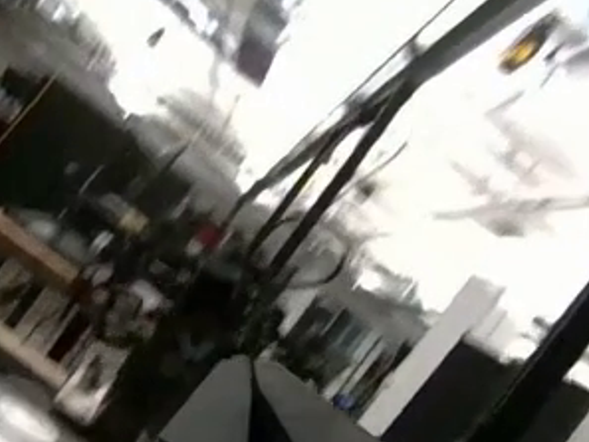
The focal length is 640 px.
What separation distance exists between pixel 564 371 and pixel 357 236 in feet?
13.506

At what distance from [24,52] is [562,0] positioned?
3.740m

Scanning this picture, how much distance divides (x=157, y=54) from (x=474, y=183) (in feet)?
8.409

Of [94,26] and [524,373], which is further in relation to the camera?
[94,26]

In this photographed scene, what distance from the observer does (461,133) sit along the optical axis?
4525 mm

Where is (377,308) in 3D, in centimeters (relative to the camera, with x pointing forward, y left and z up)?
(493.5, -60.6, -66.2)

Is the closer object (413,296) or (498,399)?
(498,399)

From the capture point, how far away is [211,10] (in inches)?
195.35

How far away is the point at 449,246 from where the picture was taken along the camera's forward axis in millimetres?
4963

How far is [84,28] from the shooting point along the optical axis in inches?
193.93

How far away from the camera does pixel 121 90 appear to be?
4995mm

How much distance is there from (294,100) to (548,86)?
74.61 inches

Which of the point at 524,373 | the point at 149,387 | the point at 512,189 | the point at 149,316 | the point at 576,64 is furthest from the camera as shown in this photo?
the point at 512,189

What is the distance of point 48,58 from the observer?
16.146ft

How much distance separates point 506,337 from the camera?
482.7 centimetres

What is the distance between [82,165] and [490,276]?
10.469 feet

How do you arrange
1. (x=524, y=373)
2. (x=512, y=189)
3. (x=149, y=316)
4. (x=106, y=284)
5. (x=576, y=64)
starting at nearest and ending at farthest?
(x=149, y=316), (x=524, y=373), (x=106, y=284), (x=576, y=64), (x=512, y=189)

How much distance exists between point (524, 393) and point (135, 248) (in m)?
1.303

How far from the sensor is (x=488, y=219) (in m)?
4.980

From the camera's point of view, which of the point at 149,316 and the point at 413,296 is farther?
the point at 413,296

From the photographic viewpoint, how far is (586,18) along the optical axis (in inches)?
121.15

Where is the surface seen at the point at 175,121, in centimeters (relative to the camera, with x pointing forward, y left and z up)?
(501.6, 93.7, 76.9)

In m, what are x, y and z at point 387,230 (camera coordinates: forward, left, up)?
(4.939, -0.668, -0.084)
